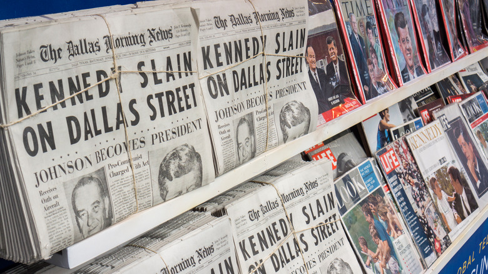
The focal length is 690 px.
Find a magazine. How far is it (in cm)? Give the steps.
Location: (416, 201)
Edge pixels: (388, 145), (441, 253)
Apparent size = sqrt((441 - 388)^2 + (253 - 145)^2) = 120 px
Physical size ≈ 34.0 cm
Distance from the camera = focal length * physical size / apparent size = 690 * 34.0 / 120 = 195.5 cm
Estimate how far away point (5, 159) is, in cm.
112.1
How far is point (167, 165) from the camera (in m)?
1.267
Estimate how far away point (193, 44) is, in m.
1.290
